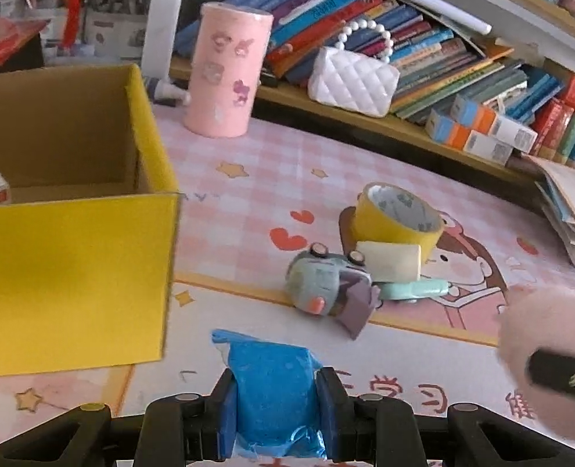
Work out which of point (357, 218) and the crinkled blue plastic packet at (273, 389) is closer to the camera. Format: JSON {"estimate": "crinkled blue plastic packet at (273, 389)"}
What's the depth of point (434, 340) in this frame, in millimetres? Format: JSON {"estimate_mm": 323}
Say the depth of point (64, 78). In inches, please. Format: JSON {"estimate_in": 11.8}
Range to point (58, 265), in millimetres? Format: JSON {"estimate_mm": 173}
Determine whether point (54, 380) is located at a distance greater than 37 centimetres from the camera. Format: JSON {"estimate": false}
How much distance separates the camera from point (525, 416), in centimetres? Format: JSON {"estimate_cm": 27.7}
